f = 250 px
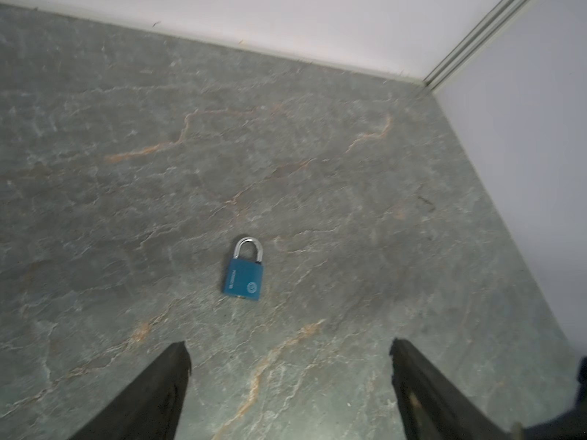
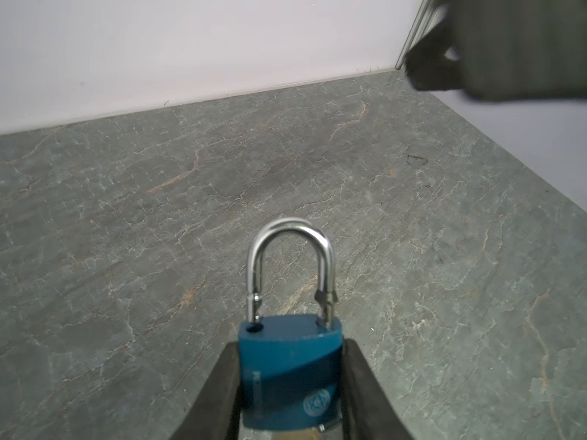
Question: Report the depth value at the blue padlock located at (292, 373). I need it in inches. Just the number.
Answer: 3.3

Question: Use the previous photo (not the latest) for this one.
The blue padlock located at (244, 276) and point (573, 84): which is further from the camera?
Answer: point (573, 84)

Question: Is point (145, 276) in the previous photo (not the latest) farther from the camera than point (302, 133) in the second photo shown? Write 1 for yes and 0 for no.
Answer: 0

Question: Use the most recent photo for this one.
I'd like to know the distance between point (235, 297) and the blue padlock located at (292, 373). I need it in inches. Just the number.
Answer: 8.8

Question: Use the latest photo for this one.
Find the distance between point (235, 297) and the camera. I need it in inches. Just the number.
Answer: 11.6

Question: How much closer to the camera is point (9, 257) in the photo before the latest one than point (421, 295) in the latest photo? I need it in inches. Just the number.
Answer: 5.4

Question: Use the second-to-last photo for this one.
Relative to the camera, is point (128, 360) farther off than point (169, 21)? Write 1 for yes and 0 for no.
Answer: 0

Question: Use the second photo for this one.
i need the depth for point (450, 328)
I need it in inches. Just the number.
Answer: 12.3

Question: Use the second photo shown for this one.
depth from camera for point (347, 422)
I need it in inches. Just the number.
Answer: 3.1

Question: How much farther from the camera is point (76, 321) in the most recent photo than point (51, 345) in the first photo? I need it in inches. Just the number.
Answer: 2.7

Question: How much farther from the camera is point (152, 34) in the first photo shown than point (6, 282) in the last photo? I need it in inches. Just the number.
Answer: 2.6

